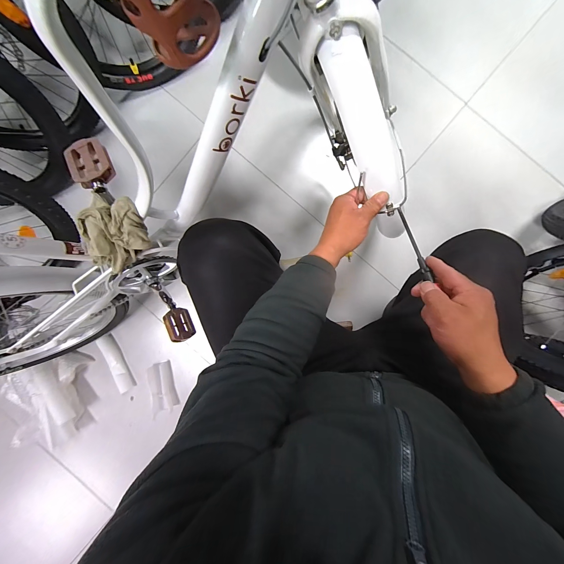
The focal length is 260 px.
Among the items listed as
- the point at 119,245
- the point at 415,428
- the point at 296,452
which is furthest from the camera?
the point at 119,245

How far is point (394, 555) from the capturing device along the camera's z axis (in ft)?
0.568

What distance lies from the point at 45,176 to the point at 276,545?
1.018 metres

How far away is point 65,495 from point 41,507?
81 millimetres

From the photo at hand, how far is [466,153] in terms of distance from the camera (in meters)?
0.804

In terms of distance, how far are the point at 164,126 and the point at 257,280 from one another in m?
0.789

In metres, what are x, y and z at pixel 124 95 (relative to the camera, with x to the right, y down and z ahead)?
(-0.513, -0.606, 0.830)

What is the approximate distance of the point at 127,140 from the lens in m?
0.312

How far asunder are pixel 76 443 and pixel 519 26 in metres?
1.966

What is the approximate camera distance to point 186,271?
39.8 centimetres

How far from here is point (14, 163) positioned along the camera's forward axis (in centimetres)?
73.6

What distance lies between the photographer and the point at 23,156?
2.462 ft

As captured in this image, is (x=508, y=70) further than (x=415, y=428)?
Yes

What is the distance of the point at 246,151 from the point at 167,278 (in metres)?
0.472

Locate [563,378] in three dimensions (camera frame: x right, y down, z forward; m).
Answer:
(0.566, 0.195, 0.514)

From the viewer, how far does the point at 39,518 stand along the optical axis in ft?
3.027

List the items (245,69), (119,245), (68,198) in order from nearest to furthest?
1. (245,69)
2. (119,245)
3. (68,198)

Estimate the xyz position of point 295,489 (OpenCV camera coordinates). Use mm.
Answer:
(10, 151, 185)

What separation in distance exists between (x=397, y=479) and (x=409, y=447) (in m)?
0.031

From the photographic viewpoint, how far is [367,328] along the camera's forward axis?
48.5 centimetres

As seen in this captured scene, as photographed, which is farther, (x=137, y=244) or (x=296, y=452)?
(x=137, y=244)

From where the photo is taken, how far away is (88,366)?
34.74 inches

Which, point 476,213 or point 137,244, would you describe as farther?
point 476,213
